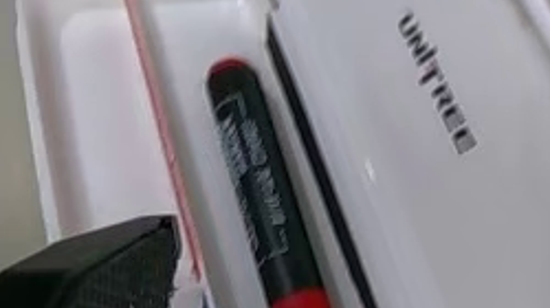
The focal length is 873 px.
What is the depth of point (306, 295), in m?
0.242
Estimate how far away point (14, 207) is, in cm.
26.4
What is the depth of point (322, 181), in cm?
27.7
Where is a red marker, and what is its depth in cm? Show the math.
Position in the image: (275, 236)
Edge pixels: (252, 244), (306, 228)
Size in pixels = sqrt((306 - 252)**2 + (244 - 228)**2) = 56 px
True size ~ 1.7 cm
Distance = focal length * true size / size in pixels = 873 * 1.7 / 56 = 26.5 cm
